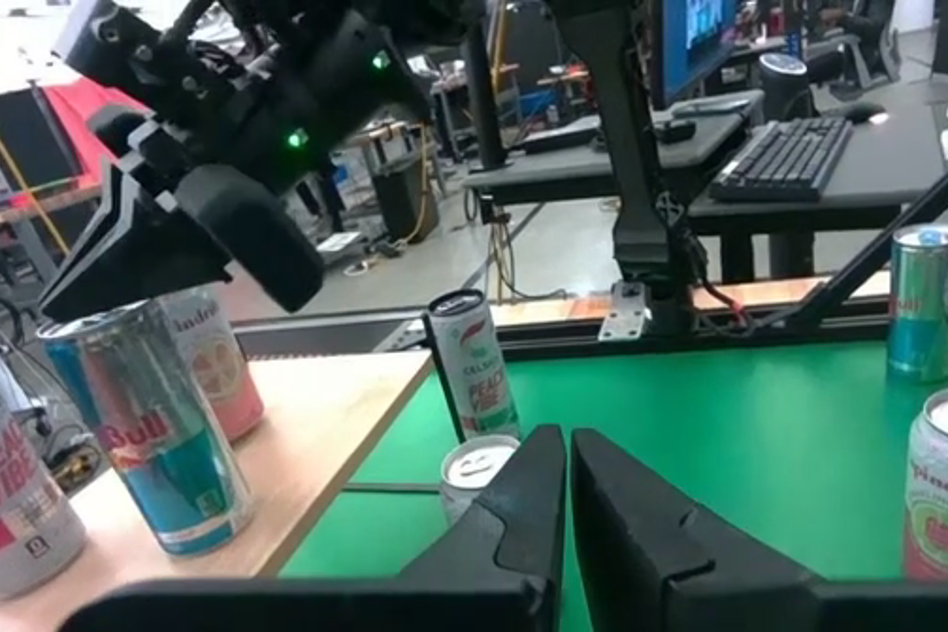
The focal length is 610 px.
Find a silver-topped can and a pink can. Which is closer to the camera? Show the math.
Silver-topped can: at (930, 244), depth ≈ 50.6 cm
Pink can: at (210, 349), depth ≈ 40.2 cm
Comparison: 40.2 < 50.6
Answer: pink can
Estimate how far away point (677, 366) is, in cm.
67.8
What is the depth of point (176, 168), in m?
0.277
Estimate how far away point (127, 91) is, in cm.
24.8
